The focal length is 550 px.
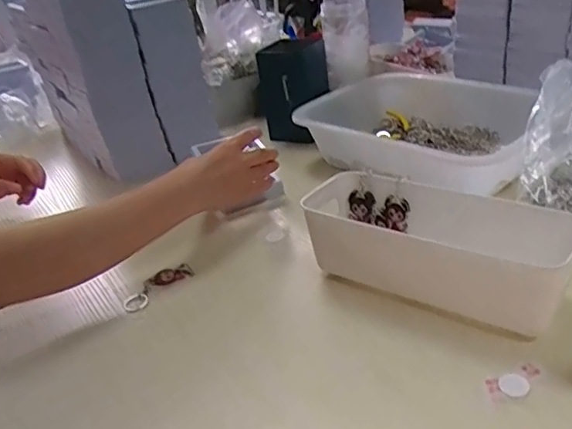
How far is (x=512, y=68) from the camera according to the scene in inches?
29.59

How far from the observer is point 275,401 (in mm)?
535

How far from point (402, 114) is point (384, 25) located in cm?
29.8

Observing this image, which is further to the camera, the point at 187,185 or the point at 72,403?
the point at 187,185

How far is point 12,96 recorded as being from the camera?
1.107 metres

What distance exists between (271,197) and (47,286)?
292 mm

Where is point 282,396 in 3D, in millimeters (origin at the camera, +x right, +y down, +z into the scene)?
(-3, 177, 535)

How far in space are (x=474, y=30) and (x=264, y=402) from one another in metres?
0.584

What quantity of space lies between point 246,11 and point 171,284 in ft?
1.873

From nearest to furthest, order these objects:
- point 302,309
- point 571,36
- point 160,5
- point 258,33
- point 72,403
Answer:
point 72,403 → point 302,309 → point 571,36 → point 160,5 → point 258,33

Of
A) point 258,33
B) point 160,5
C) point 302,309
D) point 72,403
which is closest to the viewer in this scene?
point 72,403

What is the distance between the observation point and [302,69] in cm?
86.1

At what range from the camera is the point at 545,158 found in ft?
1.837

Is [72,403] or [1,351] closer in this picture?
[72,403]

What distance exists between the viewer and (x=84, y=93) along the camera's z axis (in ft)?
2.621

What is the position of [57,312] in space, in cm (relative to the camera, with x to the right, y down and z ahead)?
(-24.0, 10.4, 59.5)

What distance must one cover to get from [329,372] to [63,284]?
0.275 metres

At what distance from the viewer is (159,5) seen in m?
0.808

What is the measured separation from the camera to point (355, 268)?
54.2 cm

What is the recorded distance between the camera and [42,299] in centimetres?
57.3

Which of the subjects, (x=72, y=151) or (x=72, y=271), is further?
(x=72, y=151)

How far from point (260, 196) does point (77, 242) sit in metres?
0.243

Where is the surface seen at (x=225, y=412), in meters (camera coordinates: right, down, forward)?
(-0.058, 0.192, 0.539)
